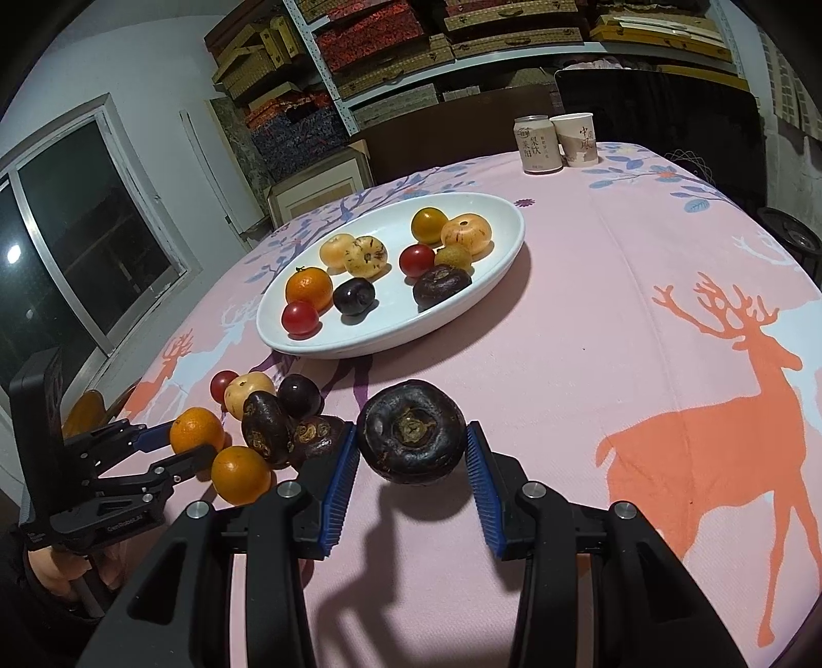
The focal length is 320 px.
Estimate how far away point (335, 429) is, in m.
0.163
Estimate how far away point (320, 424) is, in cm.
16.9
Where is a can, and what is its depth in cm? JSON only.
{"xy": [535, 133], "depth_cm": 35.7}
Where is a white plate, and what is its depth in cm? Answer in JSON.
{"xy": [404, 326], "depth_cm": 17.8}
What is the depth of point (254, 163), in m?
1.409
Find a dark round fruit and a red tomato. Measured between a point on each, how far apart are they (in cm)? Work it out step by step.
Dark round fruit: at (409, 427), depth ≈ 11.6 cm
Red tomato: at (417, 258), depth ≈ 24.9 cm
Gap in the image plane ≈ 10.3 cm
Depth gap = 24.9 - 11.6 = 13.3 cm
Total distance = √(gap in the image plane² + depth gap²) = √(10.3² + 13.3²) = 16.8 cm
